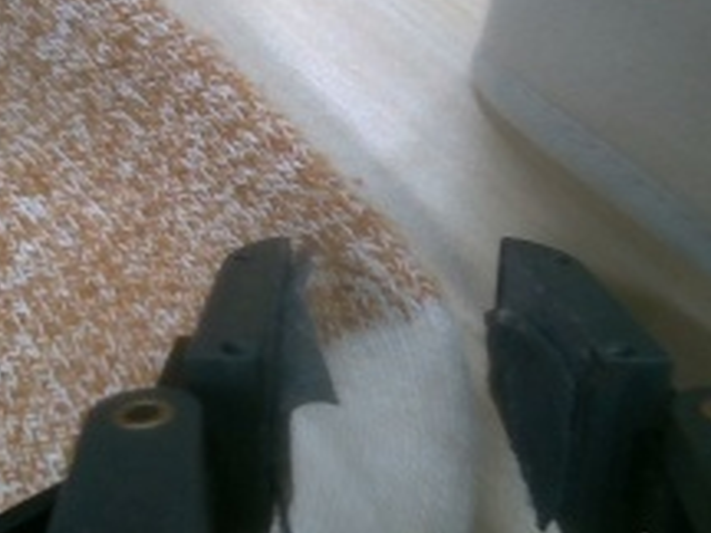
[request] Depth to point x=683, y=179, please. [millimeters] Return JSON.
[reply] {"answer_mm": 110}
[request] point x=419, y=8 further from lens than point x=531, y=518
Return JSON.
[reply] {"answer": true}
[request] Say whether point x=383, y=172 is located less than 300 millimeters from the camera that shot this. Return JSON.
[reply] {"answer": true}
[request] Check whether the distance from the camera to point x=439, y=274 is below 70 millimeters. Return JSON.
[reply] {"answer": false}
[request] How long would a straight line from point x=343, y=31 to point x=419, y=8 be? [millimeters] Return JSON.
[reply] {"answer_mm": 16}
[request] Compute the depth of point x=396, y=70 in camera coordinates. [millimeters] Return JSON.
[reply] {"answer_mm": 143}
